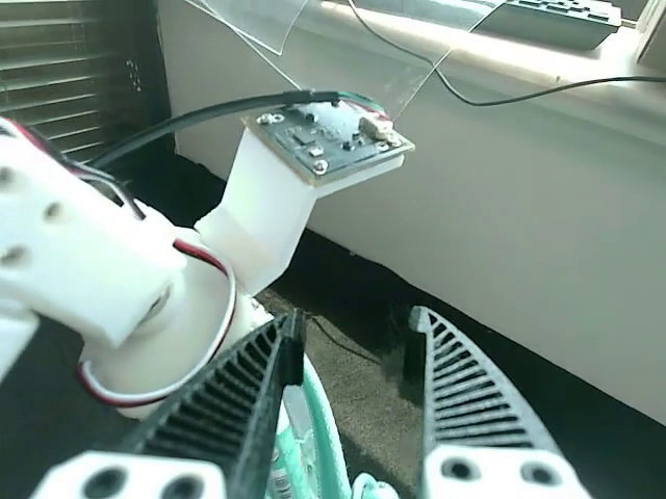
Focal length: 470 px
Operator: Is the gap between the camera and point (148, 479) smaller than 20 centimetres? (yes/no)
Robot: Yes
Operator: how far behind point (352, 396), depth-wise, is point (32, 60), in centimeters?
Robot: 14.2 centimetres
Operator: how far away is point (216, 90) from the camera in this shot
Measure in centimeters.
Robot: 57.4 centimetres
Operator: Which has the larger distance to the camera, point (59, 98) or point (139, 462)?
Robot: Point (59, 98)
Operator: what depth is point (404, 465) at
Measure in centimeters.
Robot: 37.5 centimetres
